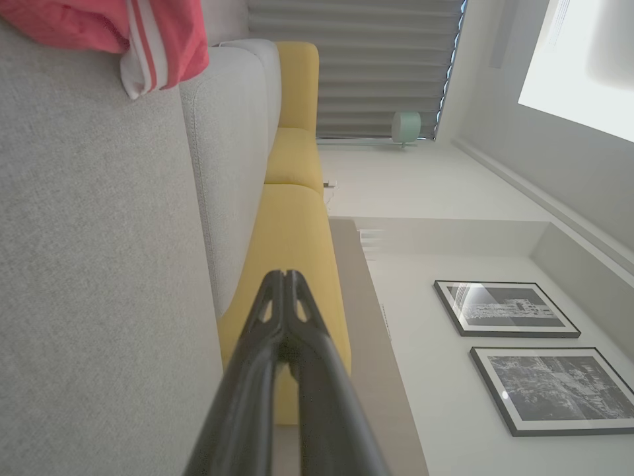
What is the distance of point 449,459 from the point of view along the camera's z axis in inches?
44.77

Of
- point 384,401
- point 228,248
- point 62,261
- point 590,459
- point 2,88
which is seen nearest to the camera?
point 2,88

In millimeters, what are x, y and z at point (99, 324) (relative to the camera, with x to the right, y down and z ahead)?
(-137, 55, 186)

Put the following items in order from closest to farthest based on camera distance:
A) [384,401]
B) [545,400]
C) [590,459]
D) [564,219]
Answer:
[384,401] < [590,459] < [545,400] < [564,219]

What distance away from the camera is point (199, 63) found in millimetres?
247

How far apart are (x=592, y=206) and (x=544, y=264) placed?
0.45 meters

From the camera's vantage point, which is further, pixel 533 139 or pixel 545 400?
pixel 533 139

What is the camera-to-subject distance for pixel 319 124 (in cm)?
375.2

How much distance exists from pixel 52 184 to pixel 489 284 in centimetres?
222.0

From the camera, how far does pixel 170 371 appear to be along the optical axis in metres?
0.29

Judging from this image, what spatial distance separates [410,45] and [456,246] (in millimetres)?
2304

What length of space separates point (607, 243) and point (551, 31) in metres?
1.76

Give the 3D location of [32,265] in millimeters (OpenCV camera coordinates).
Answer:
(-135, 13, 136)

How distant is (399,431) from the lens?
946 mm

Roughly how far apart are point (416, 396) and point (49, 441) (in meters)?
1.43

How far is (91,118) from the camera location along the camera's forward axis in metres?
0.18

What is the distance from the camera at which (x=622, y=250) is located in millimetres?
1887

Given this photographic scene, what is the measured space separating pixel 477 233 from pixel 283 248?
160.9 centimetres

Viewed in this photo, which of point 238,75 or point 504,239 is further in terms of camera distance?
point 504,239

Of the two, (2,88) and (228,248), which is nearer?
(2,88)

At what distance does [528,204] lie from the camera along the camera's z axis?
2.48 metres

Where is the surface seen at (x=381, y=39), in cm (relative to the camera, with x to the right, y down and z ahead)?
(63.7, -199.3, 336.4)

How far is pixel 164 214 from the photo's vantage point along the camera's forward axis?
28.3 cm
